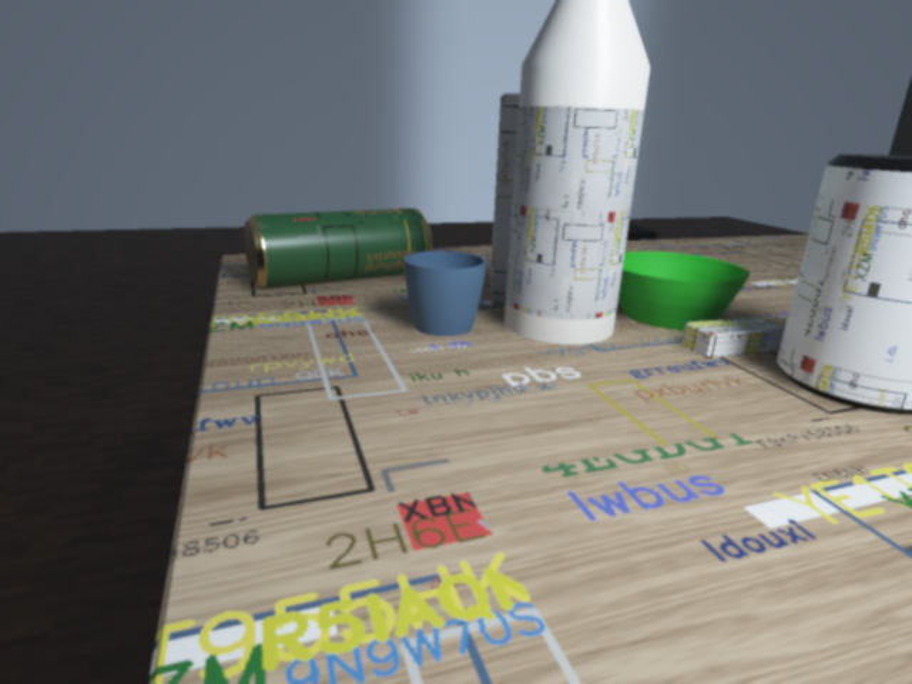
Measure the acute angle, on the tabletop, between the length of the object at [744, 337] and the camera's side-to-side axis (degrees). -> 17 degrees.
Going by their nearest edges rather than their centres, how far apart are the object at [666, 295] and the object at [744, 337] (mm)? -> 14 mm.
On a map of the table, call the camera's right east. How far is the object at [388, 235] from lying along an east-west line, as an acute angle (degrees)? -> 30 degrees.
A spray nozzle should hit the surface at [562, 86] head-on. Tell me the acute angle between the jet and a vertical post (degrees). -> 90 degrees.
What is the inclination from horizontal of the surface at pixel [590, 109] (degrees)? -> 89 degrees.
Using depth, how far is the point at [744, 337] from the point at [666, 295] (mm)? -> 50 mm.
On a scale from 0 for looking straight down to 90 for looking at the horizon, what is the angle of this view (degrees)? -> 69 degrees.
